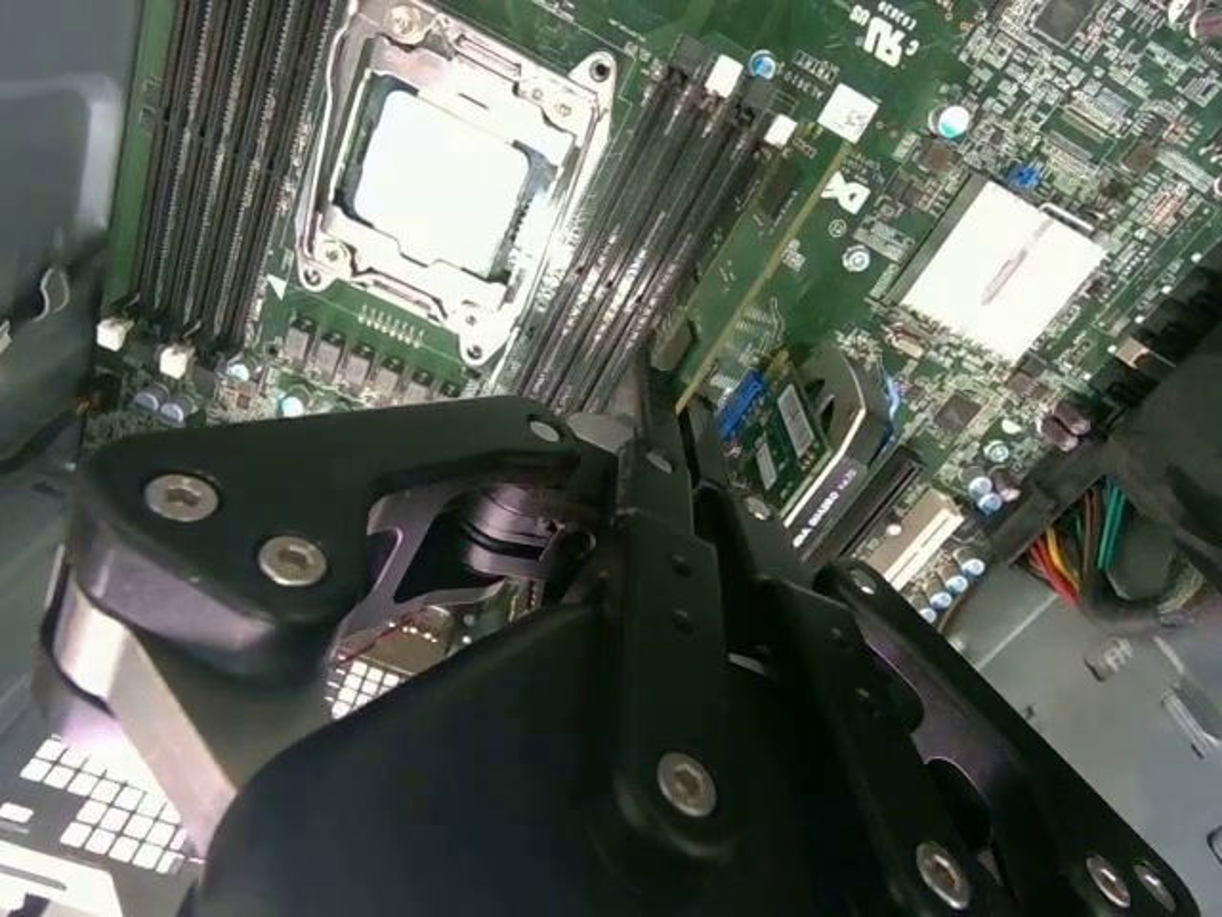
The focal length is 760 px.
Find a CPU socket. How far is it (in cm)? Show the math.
Location: (455, 151)
Opposite edges: (314, 150), (569, 217)
Apparent size = √((569 - 314)² + (217 - 150)²) = 264 px
True size ≈ 7.6 cm
Depth = focal length · true size / apparent size = 760 · 7.6 / 264 = 21.9 cm
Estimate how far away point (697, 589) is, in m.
0.09
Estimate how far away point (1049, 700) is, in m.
0.24
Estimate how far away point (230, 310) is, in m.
0.24
